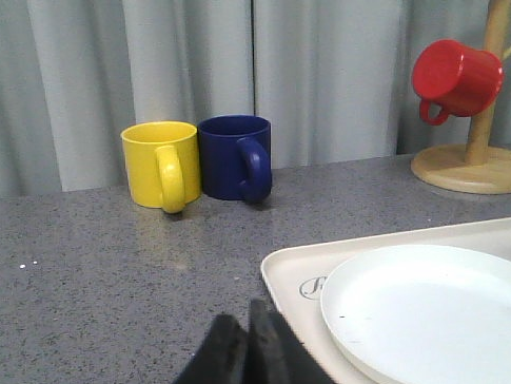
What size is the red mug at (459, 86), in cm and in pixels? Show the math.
Actual size ~ 8.5 cm
Opposite edges: (449, 39), (466, 115)
Size in pixels = sqrt((466 - 449)**2 + (115 - 39)**2) = 78 px
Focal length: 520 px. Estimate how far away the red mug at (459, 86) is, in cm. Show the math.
Distance = focal length * actual size / size in pixels = 520 * 8.5 / 78 = 56.7 cm
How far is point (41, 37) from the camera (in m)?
0.584
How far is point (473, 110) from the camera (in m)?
0.578
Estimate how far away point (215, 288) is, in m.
0.454
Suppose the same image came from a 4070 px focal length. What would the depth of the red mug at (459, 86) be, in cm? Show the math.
Distance = focal length * actual size / size in pixels = 4070 * 8.5 / 78 = 443.5 cm
